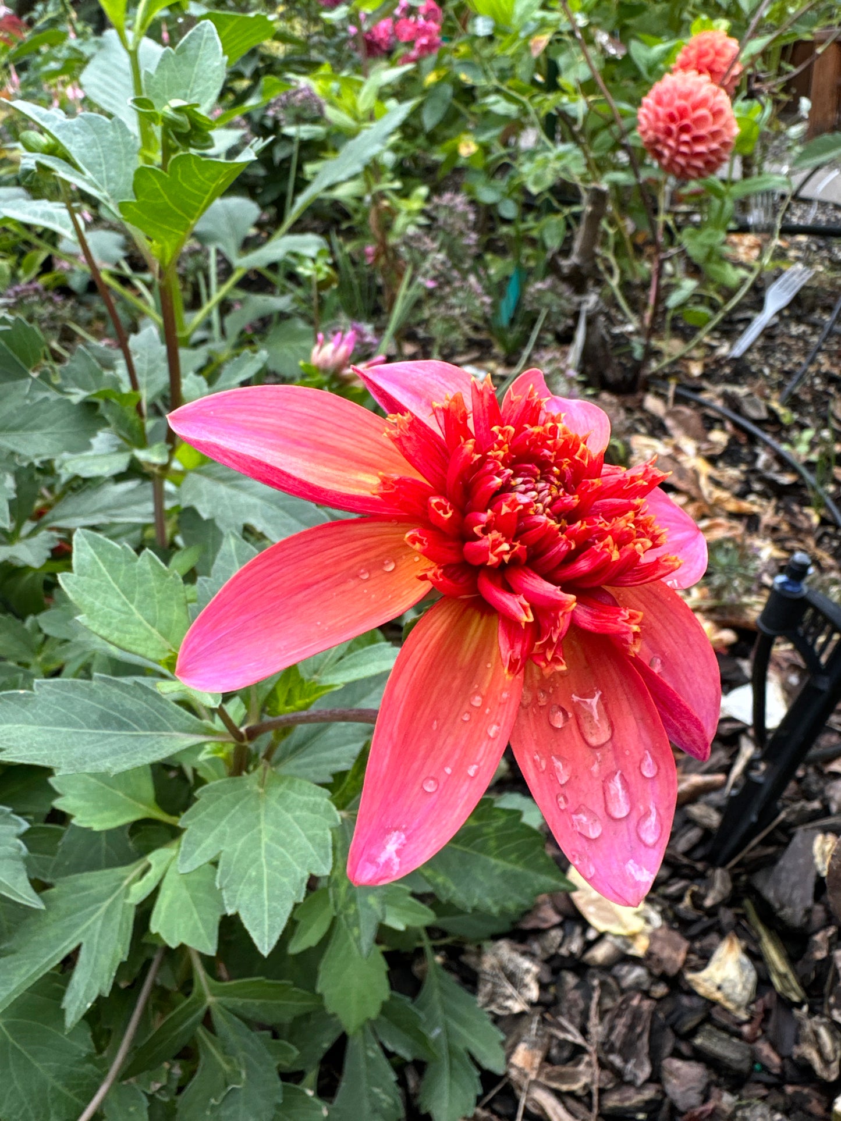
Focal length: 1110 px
* **the green leaf with hairy surface at column 261, row 845 width (real):** 4.1 cm
* **the green leaf with hairy surface at column 261, row 845 camera depth:** 30.8 cm
